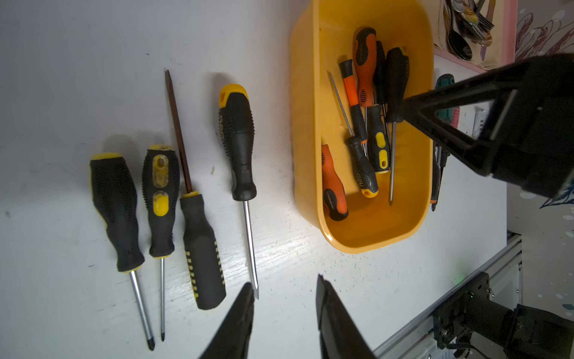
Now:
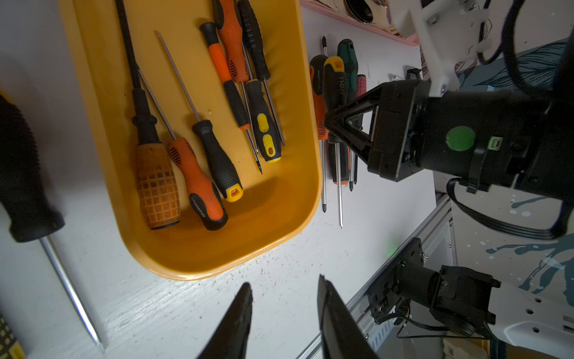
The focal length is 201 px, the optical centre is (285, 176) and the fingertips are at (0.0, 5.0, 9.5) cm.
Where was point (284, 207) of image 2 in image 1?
[390, 213]
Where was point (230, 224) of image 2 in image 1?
[347, 219]
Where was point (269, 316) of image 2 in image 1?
[354, 307]
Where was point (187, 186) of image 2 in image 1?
[323, 182]
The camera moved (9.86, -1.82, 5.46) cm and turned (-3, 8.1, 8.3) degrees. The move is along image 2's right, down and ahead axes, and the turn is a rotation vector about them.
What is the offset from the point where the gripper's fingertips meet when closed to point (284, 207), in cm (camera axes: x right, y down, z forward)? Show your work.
In image 1: (390, 213)
Lens distortion: small
Without the rotation = (390, 213) rotated by (3, -8.1, -8.3) degrees = (359, 188)
Shift in x = 359 - 284 = 75 px
Pixels from centre = 359 - 285 = 74 px
Depth = (focal length * move right - pixels from centre * move ahead) / shift = (201 * 9.86 - 74 * 5.46) / 75 = (1981.86 - 404.04) / 75 = 1577.82 / 75 = 21.0 cm
Right of the camera ≈ -0.1 cm
Down from the camera ≈ 3.1 cm
Offset = (right, down, depth) - fingertips = (-0.1, 3.1, 21.0) - (0.0, 5.0, 9.5) = (-0.1, -1.9, 11.5) cm
Between the fingers? no
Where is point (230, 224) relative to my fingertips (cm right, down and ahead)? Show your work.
In image 1: (347, 219)
Lens distortion: small
Without the rotation = (347, 219) rotated by (3, -8.1, -8.3) degrees = (321, 200)
Shift in x = 321 - 230 = 91 px
Pixels from centre = 321 - 285 = 36 px
Depth = (focal length * move right - pixels from centre * move ahead) / shift = (201 * 9.86 - 36 * 5.46) / 91 = (1981.86 - 196.56) / 91 = 1785.3 / 91 = 19.6 cm
Right of the camera ≈ -5.4 cm
Down from the camera ≈ 4.4 cm
Offset = (right, down, depth) - fingertips = (-5.4, 4.4, 19.6) - (0.0, 5.0, 9.5) = (-5.4, -0.6, 10.1) cm
Between the fingers? no
